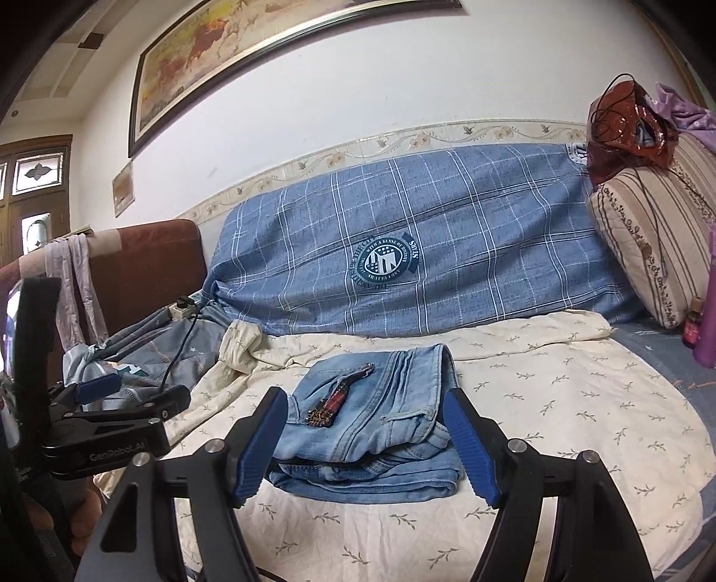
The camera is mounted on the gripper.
Please tell me the depth of the spot at pixel (445,464) as seen from the camera. (in cm)
=> 21.1
Compute the depth of the spot at pixel (336,502) in camera coordinates. (in cm)
=> 22.6
Locate the small dark red patterned trinket with one point.
=> (334,401)
I'm trying to figure out if the folded jeans or the spot at pixel (396,204) is closer to the camera. Which?
=> folded jeans
